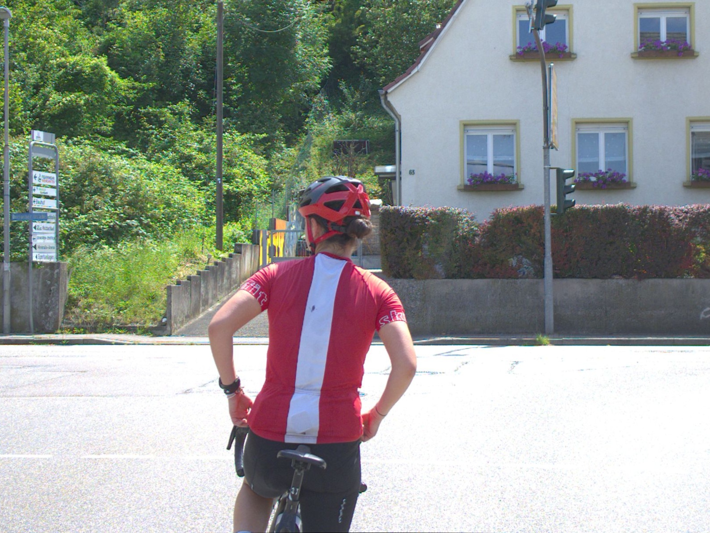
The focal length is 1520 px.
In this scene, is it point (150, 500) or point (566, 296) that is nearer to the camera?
point (150, 500)

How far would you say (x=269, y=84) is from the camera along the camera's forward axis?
55.0 meters

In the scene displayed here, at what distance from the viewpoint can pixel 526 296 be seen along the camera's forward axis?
29577 mm

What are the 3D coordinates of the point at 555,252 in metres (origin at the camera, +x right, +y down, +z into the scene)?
(3.88, -0.28, 29.43)

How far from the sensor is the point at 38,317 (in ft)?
101

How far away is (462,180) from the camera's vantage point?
35.0 m

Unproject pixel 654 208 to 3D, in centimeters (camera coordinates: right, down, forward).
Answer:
(579, -112, 2935)

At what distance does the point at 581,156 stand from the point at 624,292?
619 centimetres

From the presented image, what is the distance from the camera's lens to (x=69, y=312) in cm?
3083

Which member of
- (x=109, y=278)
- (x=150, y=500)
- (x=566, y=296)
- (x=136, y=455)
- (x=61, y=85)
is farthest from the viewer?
(x=61, y=85)

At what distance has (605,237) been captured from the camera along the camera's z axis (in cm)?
2932

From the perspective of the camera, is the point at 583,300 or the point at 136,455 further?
the point at 583,300

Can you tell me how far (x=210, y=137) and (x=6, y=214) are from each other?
1656cm

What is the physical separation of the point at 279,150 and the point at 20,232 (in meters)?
23.2

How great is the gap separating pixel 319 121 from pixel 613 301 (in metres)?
34.9

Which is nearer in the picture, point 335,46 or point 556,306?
point 556,306

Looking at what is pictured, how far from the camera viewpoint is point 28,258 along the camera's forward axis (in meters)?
31.1

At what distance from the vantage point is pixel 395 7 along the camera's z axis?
60.3m

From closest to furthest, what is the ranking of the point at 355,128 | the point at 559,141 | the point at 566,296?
the point at 566,296 < the point at 559,141 < the point at 355,128

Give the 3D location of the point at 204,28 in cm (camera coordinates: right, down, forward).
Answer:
(-560, -878, 5655)

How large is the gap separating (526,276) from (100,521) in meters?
21.8

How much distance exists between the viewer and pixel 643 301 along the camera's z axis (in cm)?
2929

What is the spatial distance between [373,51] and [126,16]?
9.86 m
